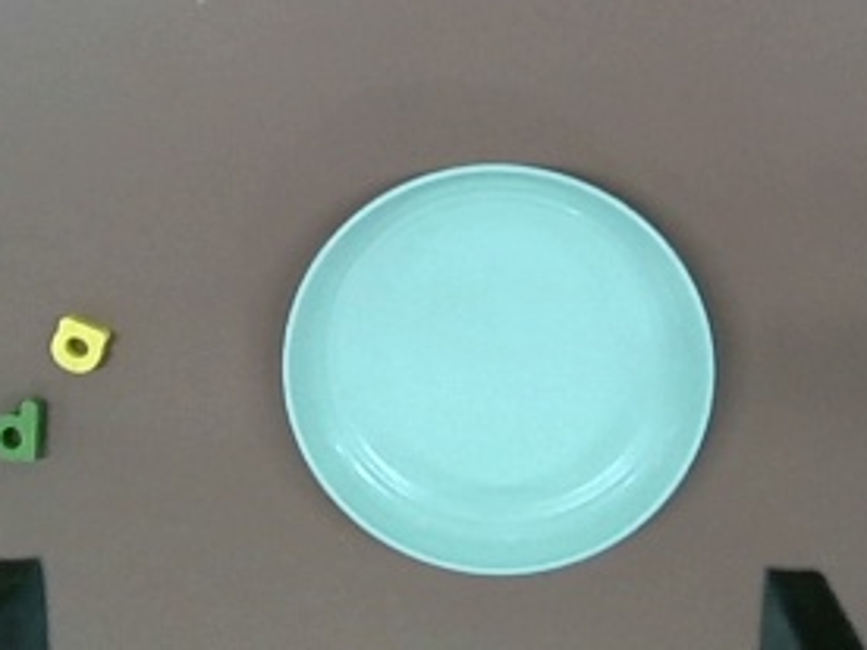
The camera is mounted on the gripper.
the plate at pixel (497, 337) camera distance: 0.579 metres.
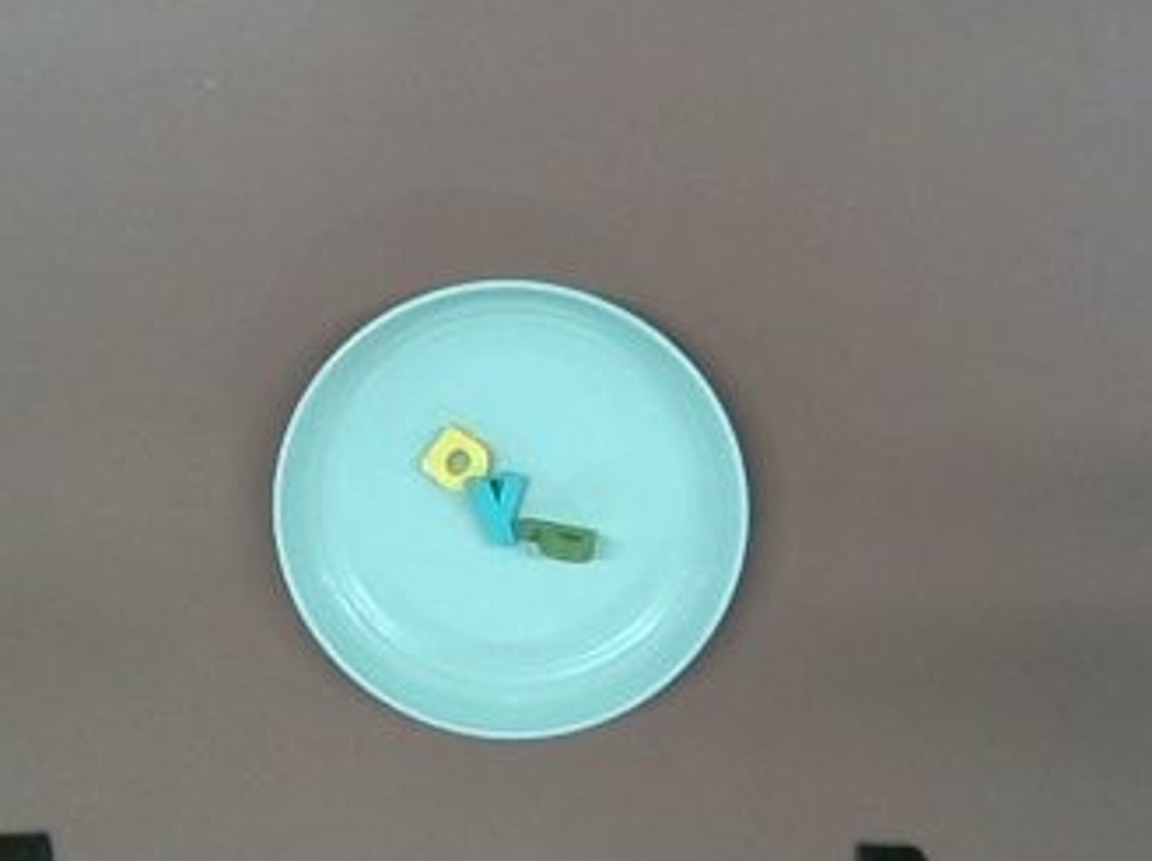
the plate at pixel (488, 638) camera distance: 0.601 metres.
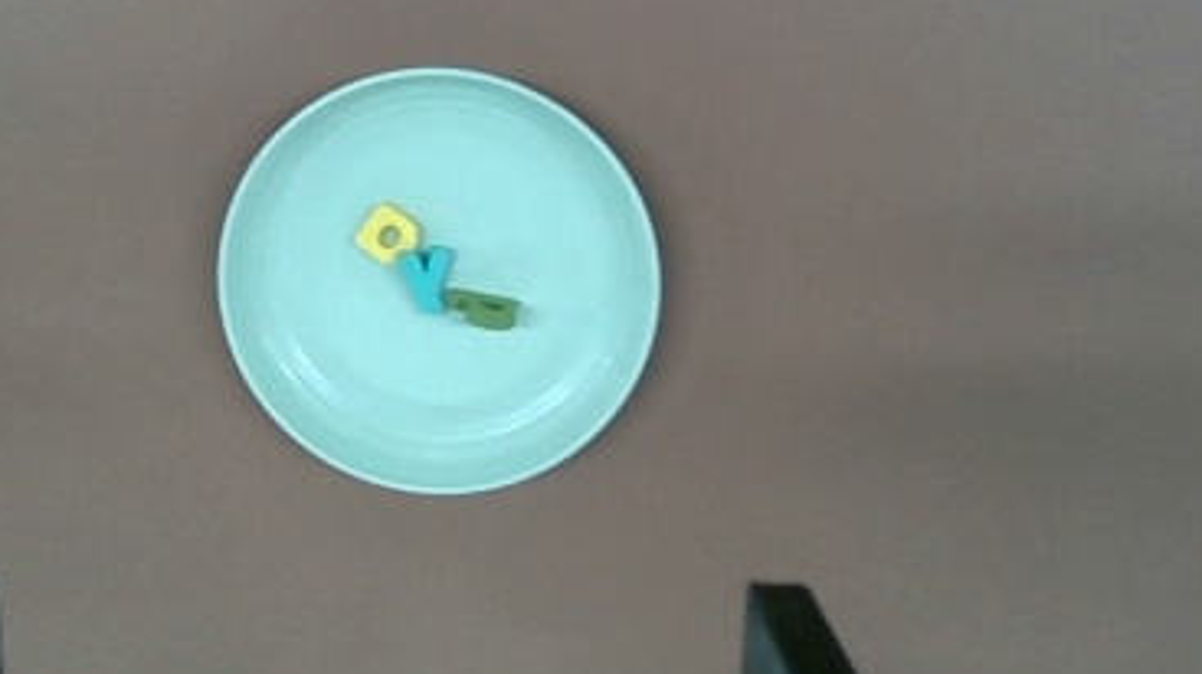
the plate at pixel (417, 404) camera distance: 0.603 metres.
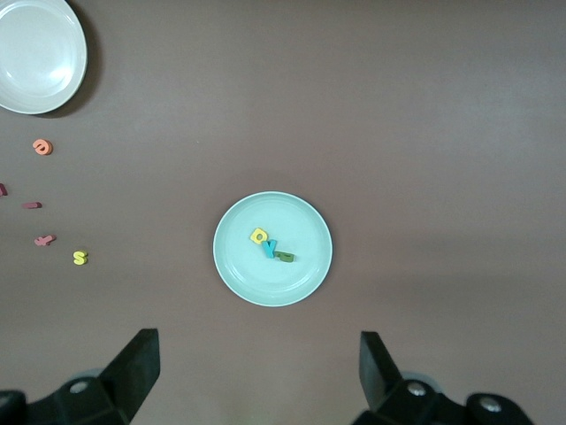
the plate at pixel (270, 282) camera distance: 0.604 metres.
